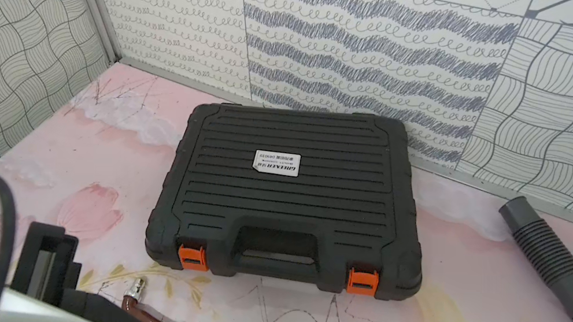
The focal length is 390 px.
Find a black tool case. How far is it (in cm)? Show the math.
Location: (312, 218)
Endpoints: (166, 176), (415, 212)
Apparent size = √((415 - 166)² + (212 - 176)²) = 252 px
Physical size ≈ 35.8 cm
Distance = focal length · physical size / apparent size = 390 · 35.8 / 252 = 55.4 cm
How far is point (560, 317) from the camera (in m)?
0.499
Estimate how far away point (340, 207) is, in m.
0.535
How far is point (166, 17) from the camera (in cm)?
80.9
